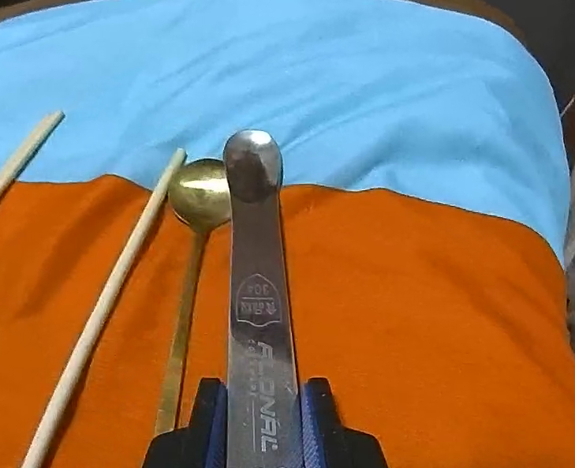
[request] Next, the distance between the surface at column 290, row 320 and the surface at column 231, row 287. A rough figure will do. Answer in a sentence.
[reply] The distance is about 2cm.
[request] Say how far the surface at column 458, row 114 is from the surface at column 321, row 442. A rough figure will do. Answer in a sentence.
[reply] I'd say 16cm.
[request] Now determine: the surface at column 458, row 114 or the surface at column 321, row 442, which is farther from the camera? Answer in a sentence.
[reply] My answer is the surface at column 458, row 114.
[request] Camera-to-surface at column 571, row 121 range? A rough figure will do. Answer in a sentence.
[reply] The depth is 81cm.
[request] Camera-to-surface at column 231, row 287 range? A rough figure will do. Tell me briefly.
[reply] 14cm, roughly.
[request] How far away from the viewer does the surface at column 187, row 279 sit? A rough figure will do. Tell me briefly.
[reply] 15cm.
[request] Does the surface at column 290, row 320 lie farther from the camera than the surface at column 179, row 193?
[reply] nope
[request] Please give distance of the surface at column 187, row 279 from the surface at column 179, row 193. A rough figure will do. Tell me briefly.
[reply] ~4cm
